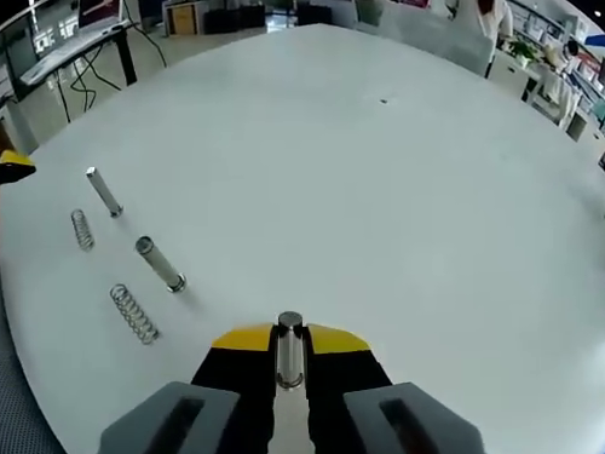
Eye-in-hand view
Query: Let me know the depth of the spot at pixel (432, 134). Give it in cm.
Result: 37.0
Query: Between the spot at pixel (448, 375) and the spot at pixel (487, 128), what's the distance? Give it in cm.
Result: 53.8
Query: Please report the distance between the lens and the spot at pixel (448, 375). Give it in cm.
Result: 14.5
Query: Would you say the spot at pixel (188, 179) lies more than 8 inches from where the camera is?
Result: Yes.
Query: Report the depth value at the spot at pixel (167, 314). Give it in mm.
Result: 164
